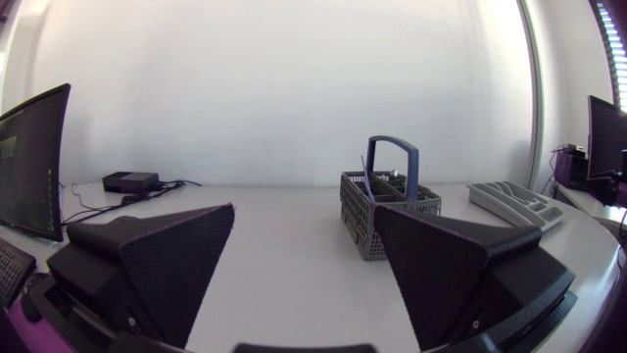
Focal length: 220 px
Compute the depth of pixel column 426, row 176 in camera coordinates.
Pixel column 426, row 176 appears at a camera distance of 838 mm.
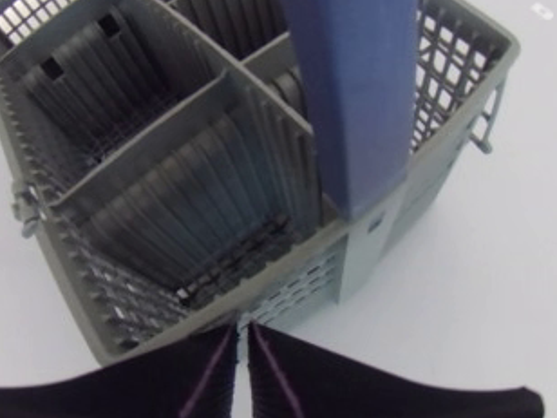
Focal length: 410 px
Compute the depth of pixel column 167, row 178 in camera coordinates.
Pixel column 167, row 178 appears at a camera distance of 152 mm.
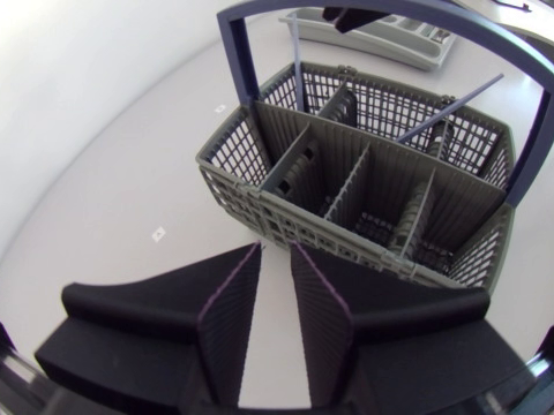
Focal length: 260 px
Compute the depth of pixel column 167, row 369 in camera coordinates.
Pixel column 167, row 369 appears at a camera distance of 32 mm.
